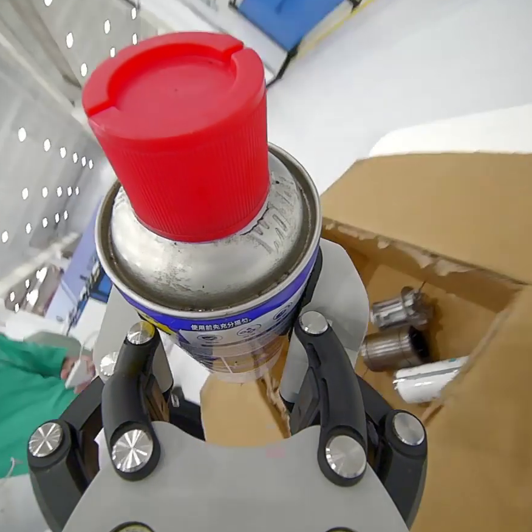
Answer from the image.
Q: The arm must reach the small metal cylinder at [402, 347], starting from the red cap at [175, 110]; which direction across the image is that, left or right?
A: right
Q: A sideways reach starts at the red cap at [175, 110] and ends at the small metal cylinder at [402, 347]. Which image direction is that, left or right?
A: right
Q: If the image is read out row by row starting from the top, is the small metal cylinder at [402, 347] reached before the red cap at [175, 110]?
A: no
